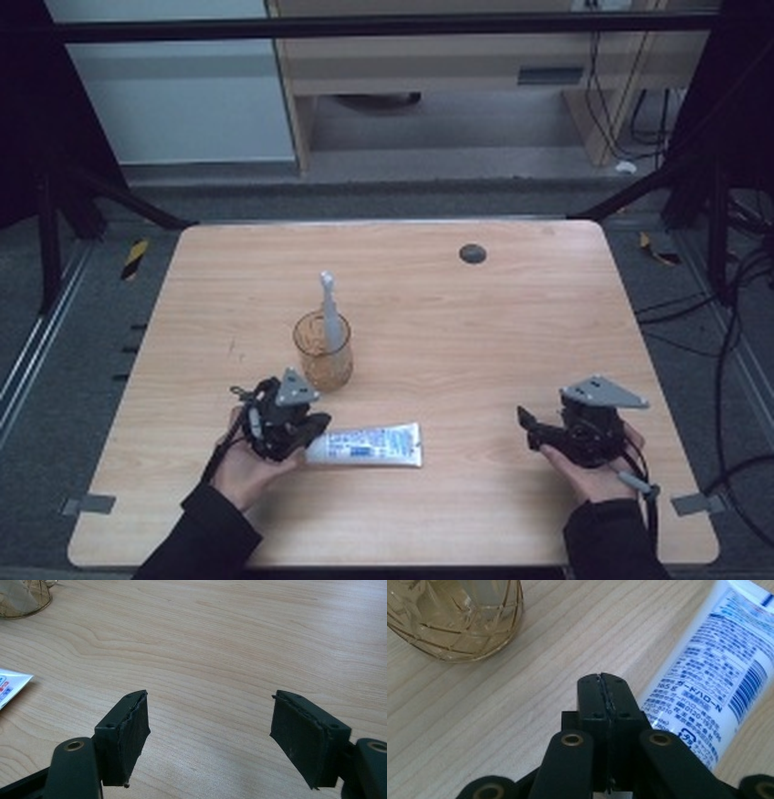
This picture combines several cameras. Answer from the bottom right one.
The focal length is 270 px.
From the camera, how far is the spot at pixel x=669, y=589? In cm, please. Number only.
17.0
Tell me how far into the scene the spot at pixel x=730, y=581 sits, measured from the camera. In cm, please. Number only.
15.9
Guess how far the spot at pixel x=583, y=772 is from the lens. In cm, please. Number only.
6.1
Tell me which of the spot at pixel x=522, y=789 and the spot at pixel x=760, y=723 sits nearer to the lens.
spot at pixel x=522, y=789
